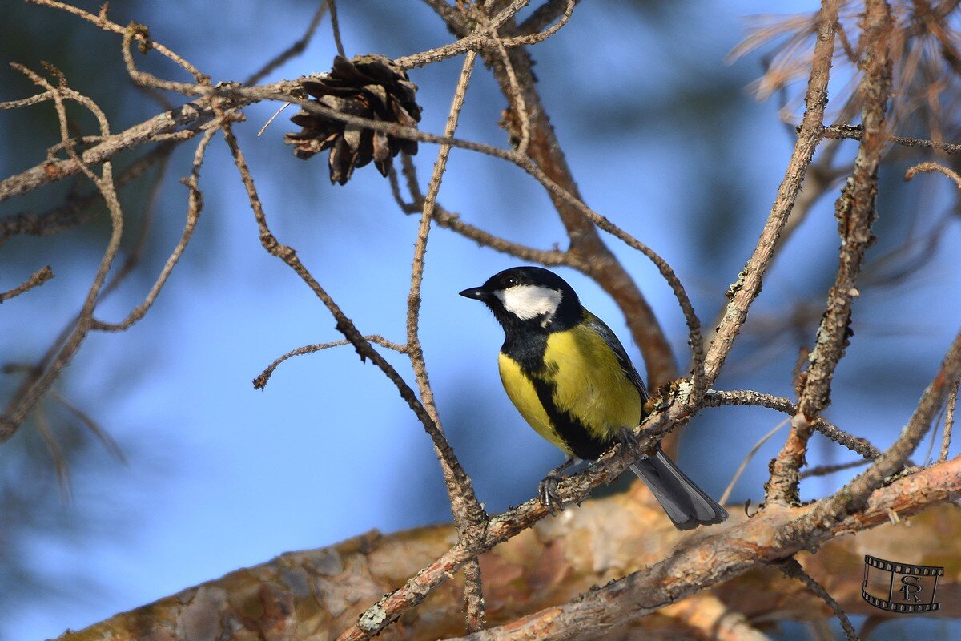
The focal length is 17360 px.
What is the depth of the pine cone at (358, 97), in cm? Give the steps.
Edge pixels: (290, 119), (421, 119)
Real span ≈ 4.4 cm
Span in pixels = 421 - 290 = 131 px
Distance from the camera = focal length × real span / span in pixels = 17360 × 4.4 / 131 = 583.1 cm
